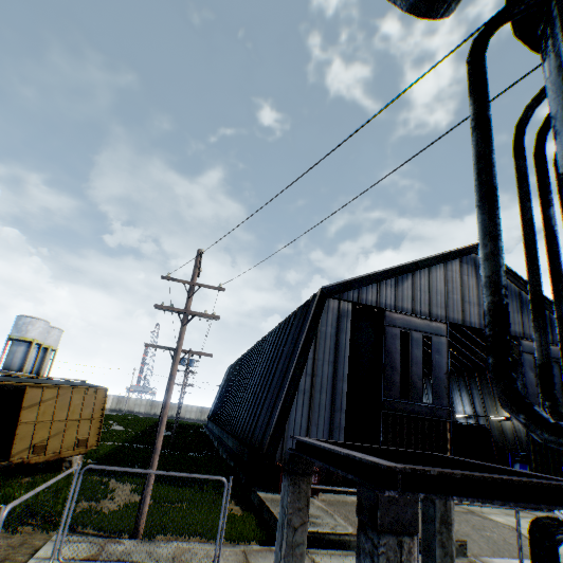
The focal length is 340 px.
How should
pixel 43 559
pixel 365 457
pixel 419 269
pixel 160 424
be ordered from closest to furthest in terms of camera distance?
pixel 365 457
pixel 43 559
pixel 160 424
pixel 419 269

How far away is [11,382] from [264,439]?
11840 millimetres

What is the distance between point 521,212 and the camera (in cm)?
254

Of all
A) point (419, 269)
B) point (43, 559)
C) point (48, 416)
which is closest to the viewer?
point (43, 559)

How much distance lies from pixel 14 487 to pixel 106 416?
52990mm

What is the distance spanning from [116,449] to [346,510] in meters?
17.5

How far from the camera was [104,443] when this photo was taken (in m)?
25.7

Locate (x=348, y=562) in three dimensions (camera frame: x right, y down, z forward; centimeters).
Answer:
(202, 848, 966)

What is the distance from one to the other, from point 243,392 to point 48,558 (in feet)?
77.8

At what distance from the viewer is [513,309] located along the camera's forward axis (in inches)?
954

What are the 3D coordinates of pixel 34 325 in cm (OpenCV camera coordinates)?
(-3423, 625, 4605)

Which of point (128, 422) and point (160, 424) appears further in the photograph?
point (128, 422)

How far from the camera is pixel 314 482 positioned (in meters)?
15.3

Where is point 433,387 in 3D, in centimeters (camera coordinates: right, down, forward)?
(922, 654, 2030)

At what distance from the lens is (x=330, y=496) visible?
1575cm

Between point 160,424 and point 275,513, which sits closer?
point 160,424

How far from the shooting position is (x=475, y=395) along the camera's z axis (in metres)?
36.4

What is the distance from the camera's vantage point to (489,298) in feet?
5.22

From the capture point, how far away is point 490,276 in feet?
5.31

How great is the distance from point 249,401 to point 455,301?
55.8ft

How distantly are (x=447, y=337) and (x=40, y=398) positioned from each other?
74.2ft

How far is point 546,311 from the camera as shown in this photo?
25007 mm

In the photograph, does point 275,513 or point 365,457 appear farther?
point 275,513
